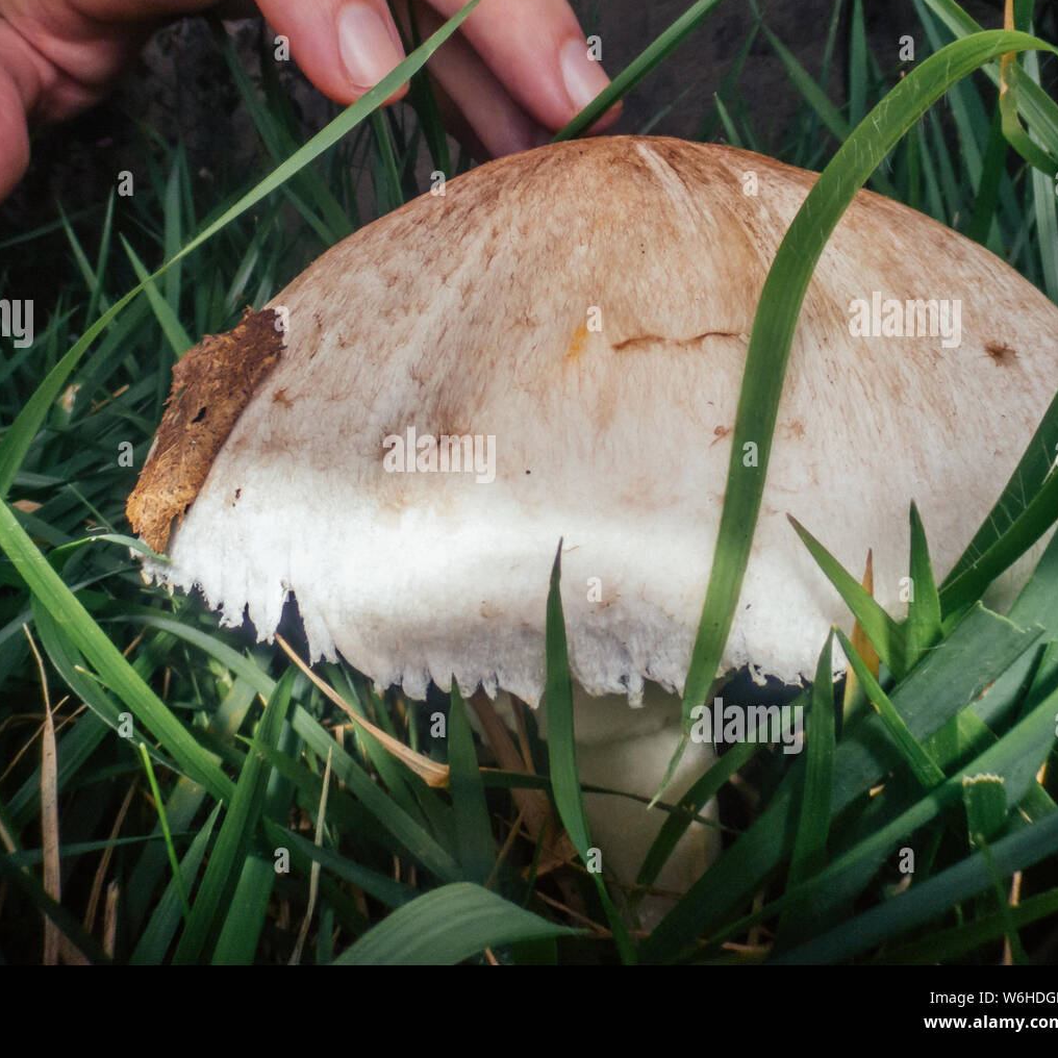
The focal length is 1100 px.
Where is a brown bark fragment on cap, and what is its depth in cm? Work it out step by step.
Position in the image: (200, 422)
Endpoints: (137, 535), (268, 308)
Size in pixels = √((268 − 137)² + (535 − 308)²) = 262 px
Physical size ≈ 3.7 cm
Depth = focal length × physical size / size in pixels = 1100 × 3.7 / 262 = 15.5 cm
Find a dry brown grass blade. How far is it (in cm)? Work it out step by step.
Position in the image: (51, 824)
Endpoints: (27, 626), (56, 962)
Size in pixels = √((56 − 27)² + (962 − 626)²) = 337 px
Physical size ≈ 4.4 cm
Depth = focal length × physical size / size in pixels = 1100 × 4.4 / 337 = 14.4 cm
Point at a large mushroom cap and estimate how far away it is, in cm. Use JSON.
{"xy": [589, 422], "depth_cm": 13.3}
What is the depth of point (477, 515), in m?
0.131
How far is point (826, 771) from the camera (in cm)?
12.9
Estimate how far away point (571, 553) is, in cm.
12.7
